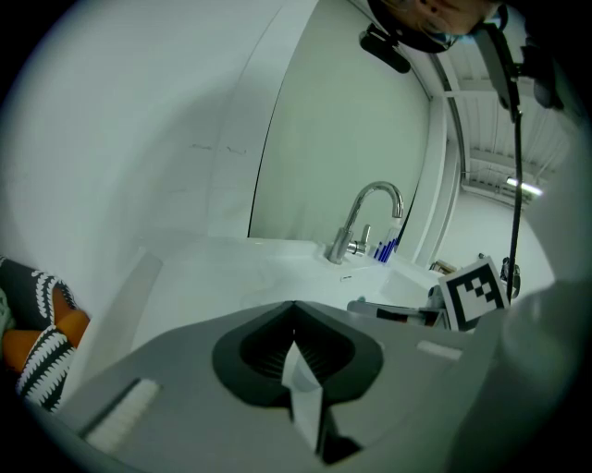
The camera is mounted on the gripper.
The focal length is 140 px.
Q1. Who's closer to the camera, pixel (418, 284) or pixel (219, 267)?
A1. Pixel (219, 267)

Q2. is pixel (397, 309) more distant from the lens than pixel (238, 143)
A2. No

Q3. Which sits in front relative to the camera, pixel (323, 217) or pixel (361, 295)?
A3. Pixel (361, 295)

